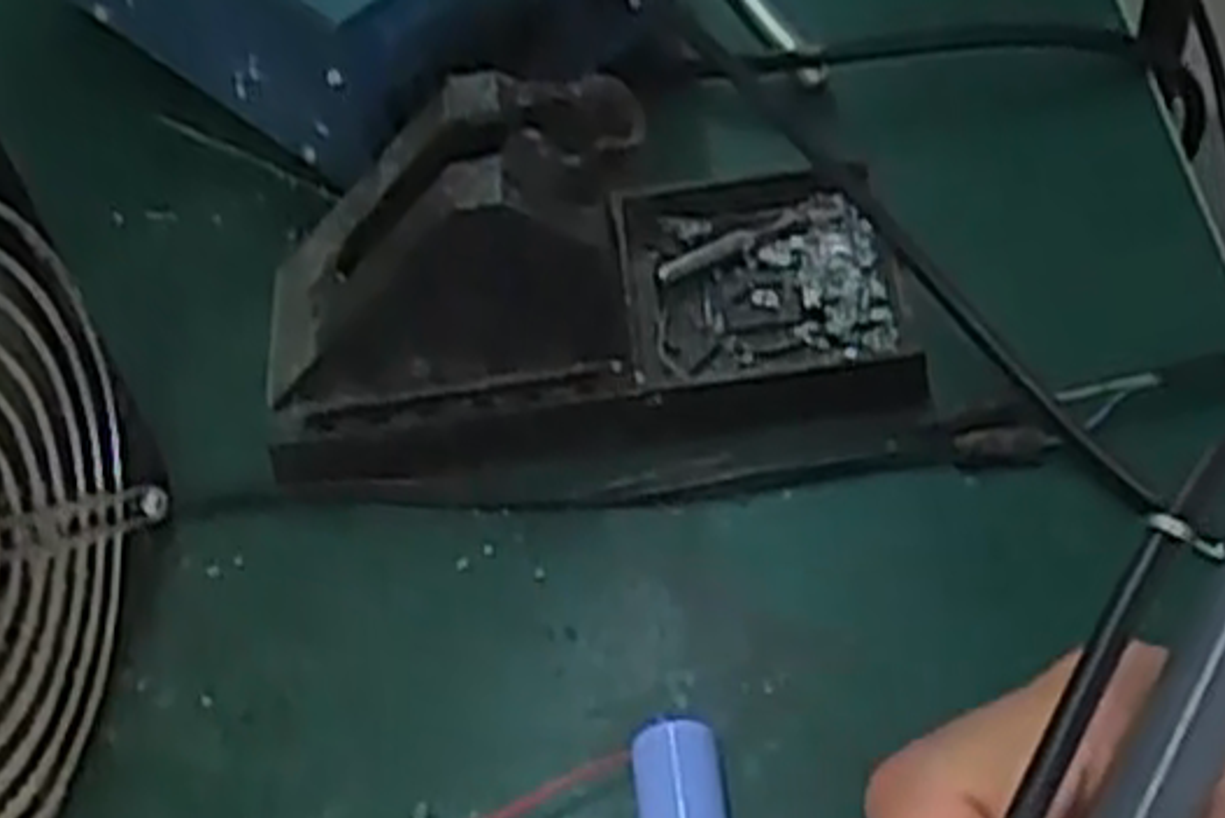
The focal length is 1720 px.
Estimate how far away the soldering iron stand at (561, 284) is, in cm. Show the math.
Edges: (268, 358), (927, 358)
Real size: about 14.9 cm
Apparent size = 927 - 268 = 659 px
Distance from the camera = focal length * real size / apparent size = 1720 * 14.9 / 659 = 38.9 cm
